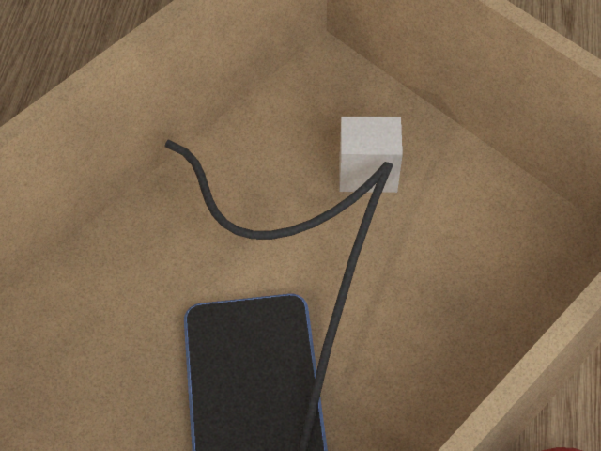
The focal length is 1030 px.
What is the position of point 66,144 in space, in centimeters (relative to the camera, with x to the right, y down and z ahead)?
(-13.5, -4.7, 59.2)

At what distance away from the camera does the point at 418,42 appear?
0.675m

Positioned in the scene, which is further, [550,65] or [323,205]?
[323,205]

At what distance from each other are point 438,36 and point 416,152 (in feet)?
0.265

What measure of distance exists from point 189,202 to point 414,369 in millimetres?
184

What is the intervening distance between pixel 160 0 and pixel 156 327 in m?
0.273

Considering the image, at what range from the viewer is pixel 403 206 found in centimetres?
66.8

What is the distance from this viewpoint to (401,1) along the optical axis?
25.96 inches

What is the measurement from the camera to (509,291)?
63.5 cm

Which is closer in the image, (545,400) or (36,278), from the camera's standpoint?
(545,400)

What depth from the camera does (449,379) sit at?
605 mm

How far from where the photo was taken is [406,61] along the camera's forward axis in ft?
2.295

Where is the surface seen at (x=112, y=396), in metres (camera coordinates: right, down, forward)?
(-0.110, 0.100, 0.600)

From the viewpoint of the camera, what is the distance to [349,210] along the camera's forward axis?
2.187ft

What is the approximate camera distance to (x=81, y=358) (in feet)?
2.012

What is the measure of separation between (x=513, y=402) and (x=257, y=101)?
32.0 cm

